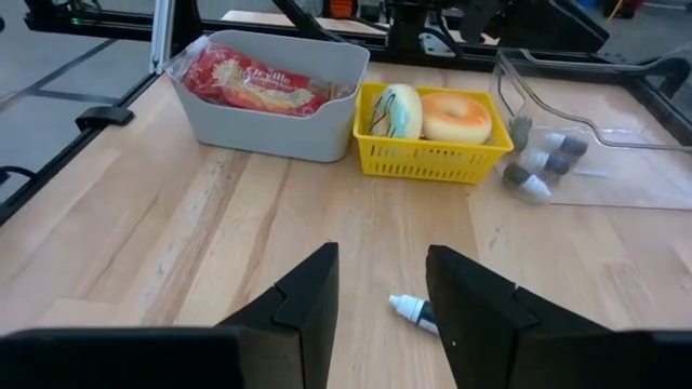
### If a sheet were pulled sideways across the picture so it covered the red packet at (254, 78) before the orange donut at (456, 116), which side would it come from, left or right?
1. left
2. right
1

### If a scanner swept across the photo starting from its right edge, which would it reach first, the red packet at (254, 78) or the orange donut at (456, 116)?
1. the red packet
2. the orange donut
2

